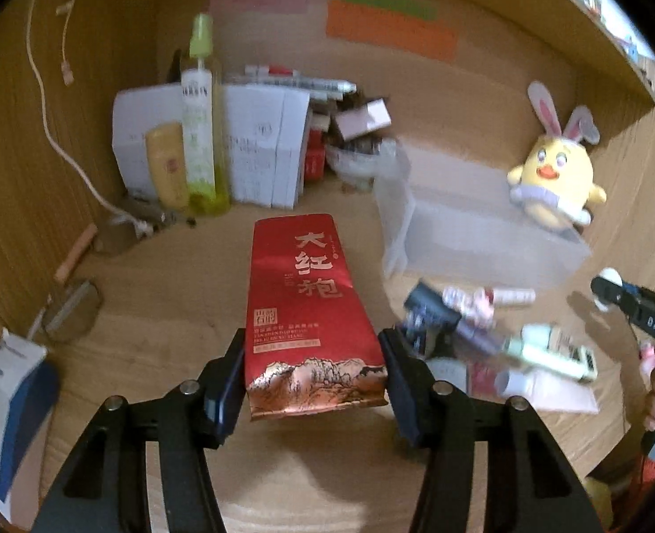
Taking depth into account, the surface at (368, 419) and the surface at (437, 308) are 9 cm apart.
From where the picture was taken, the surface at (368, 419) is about 15 cm away.
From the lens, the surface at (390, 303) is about 22 cm away.
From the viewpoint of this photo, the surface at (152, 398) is 13 cm away.
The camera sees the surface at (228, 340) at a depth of 17 cm.
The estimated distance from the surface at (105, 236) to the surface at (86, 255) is 3 cm.
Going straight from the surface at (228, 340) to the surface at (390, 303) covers 13 cm.
